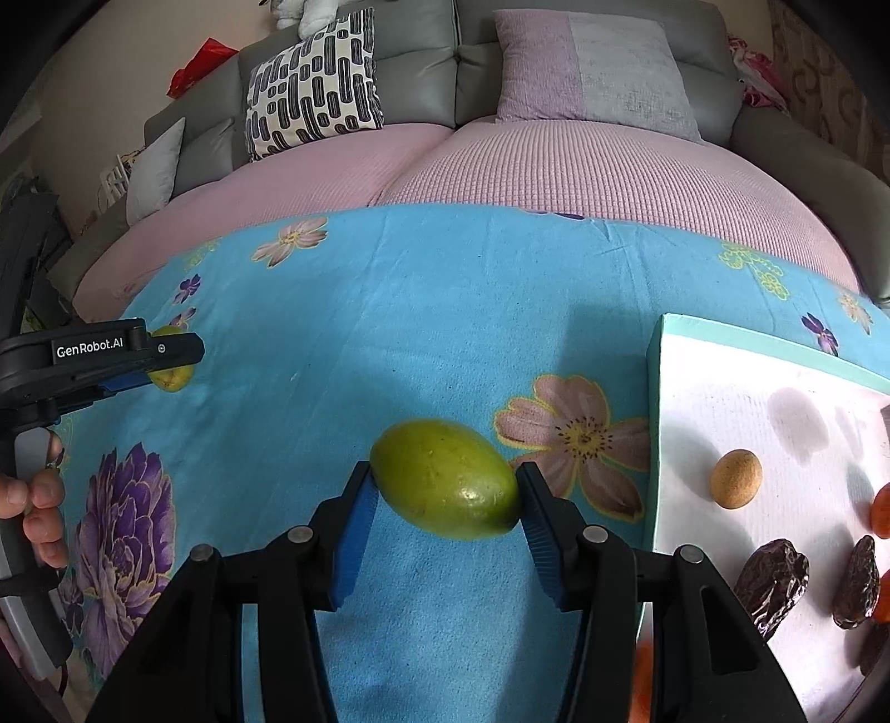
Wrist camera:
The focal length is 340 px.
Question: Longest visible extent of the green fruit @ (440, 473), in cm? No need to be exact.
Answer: 5cm

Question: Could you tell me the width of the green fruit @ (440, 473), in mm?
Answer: 35mm

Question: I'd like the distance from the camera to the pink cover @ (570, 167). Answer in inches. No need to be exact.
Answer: 12in

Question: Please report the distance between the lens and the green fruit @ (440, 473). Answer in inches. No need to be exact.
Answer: 4in

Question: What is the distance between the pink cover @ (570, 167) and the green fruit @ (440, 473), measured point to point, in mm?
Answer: 382mm

